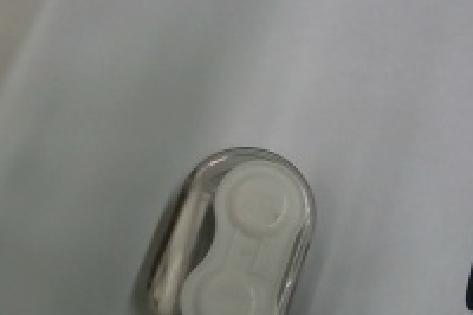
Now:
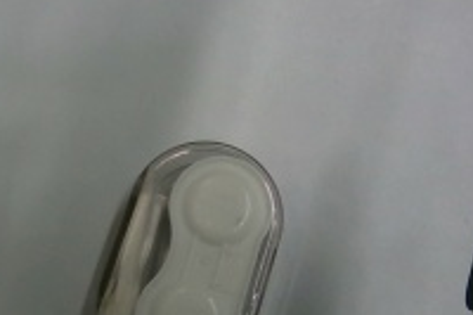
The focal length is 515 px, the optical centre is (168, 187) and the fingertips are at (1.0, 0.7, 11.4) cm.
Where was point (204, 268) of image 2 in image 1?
[244, 258]
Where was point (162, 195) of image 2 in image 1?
[208, 193]
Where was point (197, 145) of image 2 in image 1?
[239, 150]
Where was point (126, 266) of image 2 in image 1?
[174, 254]
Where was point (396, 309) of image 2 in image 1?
[414, 304]
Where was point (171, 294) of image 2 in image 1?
[214, 280]
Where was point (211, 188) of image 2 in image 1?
[252, 188]
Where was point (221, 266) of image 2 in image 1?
[259, 256]
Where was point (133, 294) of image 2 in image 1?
[180, 279]
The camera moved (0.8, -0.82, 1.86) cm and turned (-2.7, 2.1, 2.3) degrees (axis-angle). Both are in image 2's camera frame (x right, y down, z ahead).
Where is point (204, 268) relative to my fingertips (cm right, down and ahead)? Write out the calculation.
Match in image 1: (244, 258)
Lens distortion: small
Corrected for the turn = (244, 258) rotated by (2.7, -2.1, -2.3) degrees = (227, 230)
Parallax in y = 230 - 268 = -38 px
Pixels from centre = 230 - 187 = 43 px
Depth = (focal length * move down - pixels from centre * move ahead) / parallax = (515 * (-0.82) - 43 * 1.86) / (-38) = (-422.3 - 79.98) / (-38) = -502.28 / (-38) = 13.2 cm
Right of the camera = (x - centre x) * depth / focal length = (204 - 168) * 13.2 / 515 = 0.9 cm
Down from the camera = (y - centre y) * depth / focal length = (268 - 187) * 13.2 / 515 = 2.1 cm
From the fingertips = (right, down, depth) - fingertips = (0.9, 2.1, 13.2) - (1.0, 0.7, 11.4) = (-0.1, 1.4, 1.8) cm
Would the fingertips close on that exact spot? no
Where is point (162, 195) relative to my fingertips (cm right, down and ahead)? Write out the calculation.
Match in image 1: (208, 193)
Lens distortion: small
Corrected for the turn = (208, 193) rotated by (2.7, -2.1, -2.3) degrees = (189, 168)
Parallax in x = 189 - 162 = 27 px
Pixels from centre = 189 - 168 = 21 px
Depth = (focal length * move right - pixels from centre * move ahead) / parallax = (515 * 0.8 - 21 * 1.86) / 27 = (412 - 39.06) / 27 = 372.94 / 27 = 13.8 cm
Right of the camera = (x - centre x) * depth / focal length = (162 - 168) * 13.8 / 515 = -0.2 cm
Down from the camera = (y - centre y) * depth / focal length = (195 - 187) * 13.8 / 515 = 0.2 cm
From the fingertips = (right, down, depth) - fingertips = (-0.2, 0.2, 13.8) - (1.0, 0.7, 11.4) = (-1.2, -0.5, 2.4) cm
Would the fingertips close on that exact spot? no
